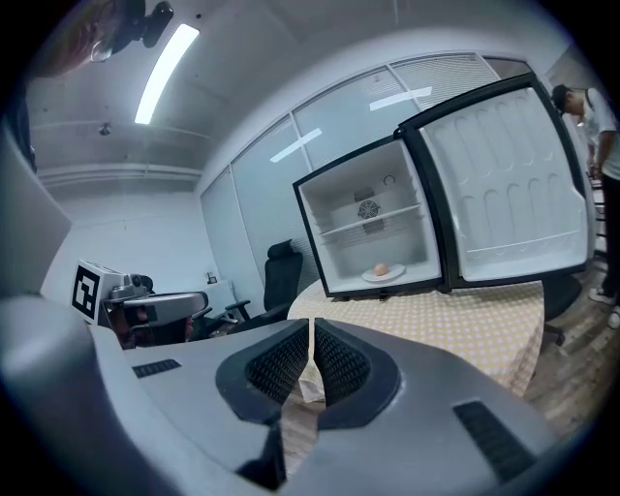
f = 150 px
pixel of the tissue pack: tissue pack not visible
